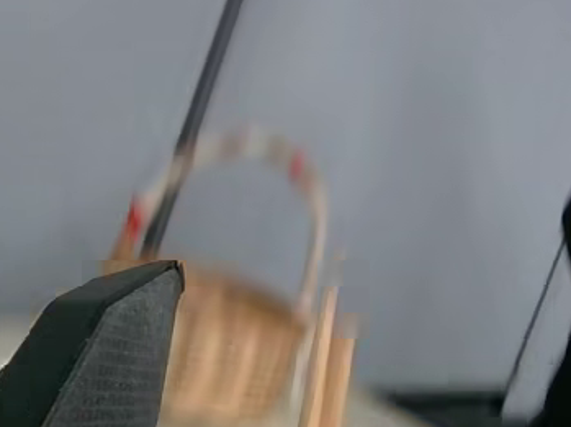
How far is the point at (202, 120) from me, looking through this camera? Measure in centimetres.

around 98.6 centimetres

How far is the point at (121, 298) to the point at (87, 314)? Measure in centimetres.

around 0.7 centimetres

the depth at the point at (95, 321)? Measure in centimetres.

around 7.4 centimetres

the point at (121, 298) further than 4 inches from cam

no

